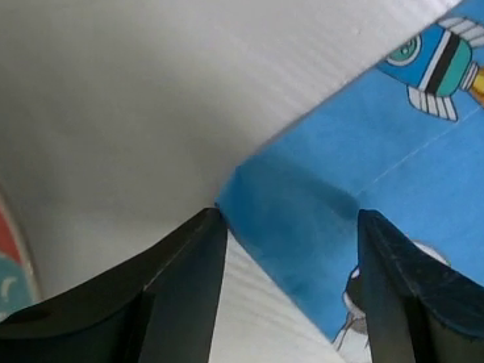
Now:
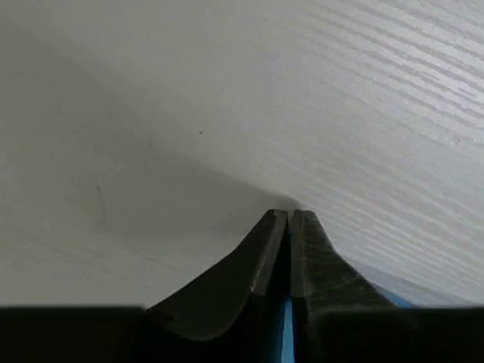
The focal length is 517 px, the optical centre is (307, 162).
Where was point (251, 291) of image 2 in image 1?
on the gripper
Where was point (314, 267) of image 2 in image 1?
on the gripper
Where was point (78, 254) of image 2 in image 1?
out of view
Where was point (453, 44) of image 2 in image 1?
out of view
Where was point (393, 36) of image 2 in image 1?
out of view
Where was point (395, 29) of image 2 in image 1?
out of view
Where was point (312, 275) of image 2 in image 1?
on the gripper
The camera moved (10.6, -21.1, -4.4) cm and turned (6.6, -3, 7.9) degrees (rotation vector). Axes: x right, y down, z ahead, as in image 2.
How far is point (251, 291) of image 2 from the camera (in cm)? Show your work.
In image 1: it moves with the camera, so can't triangulate
Depth by eye ≈ 8.7 cm
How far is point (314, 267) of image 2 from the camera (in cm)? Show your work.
In image 1: it moves with the camera, so can't triangulate
Depth by eye ≈ 9.8 cm
